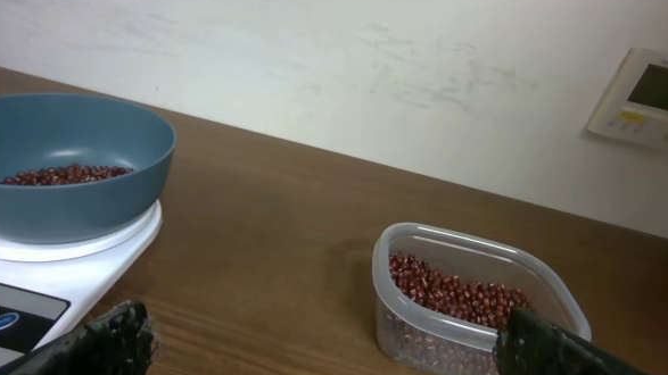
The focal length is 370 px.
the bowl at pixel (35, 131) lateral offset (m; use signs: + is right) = -0.274
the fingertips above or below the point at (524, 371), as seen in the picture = above
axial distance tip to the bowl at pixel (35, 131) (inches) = 10.0
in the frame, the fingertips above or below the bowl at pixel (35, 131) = below
